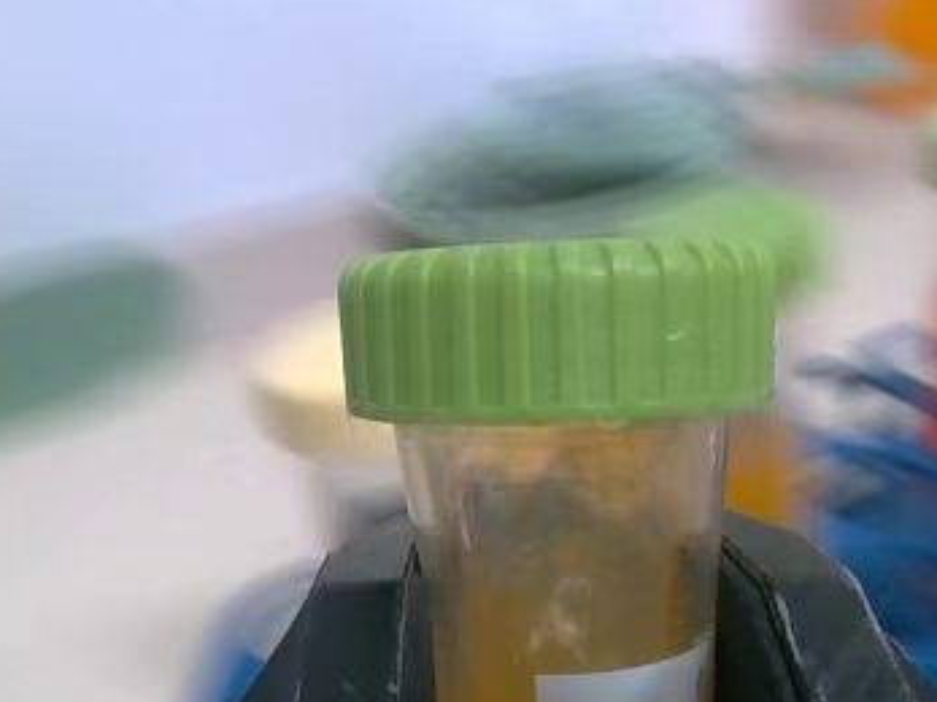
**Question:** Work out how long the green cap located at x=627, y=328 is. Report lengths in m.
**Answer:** Around 0.032 m, longest side.

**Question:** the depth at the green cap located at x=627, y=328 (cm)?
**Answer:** 7.2 cm from the camera.

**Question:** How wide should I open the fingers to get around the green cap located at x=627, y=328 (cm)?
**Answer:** Close to 1.2 cm.

